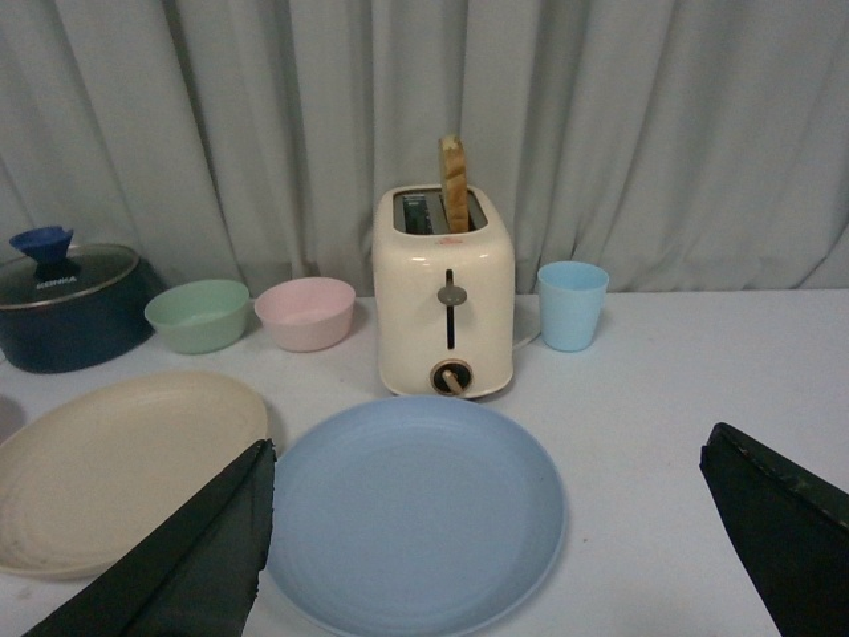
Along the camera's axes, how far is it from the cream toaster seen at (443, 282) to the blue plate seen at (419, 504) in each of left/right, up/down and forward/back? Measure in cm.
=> 2.0 to the left, 17.7 down, 3.7 back
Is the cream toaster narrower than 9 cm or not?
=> no
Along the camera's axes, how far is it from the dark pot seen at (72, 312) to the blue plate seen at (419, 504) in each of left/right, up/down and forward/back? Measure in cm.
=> 37.8 to the right, 15.4 down, 15.5 back
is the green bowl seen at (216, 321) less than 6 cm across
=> no
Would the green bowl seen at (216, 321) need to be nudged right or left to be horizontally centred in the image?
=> right
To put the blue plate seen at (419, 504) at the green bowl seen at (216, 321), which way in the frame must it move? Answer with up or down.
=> up
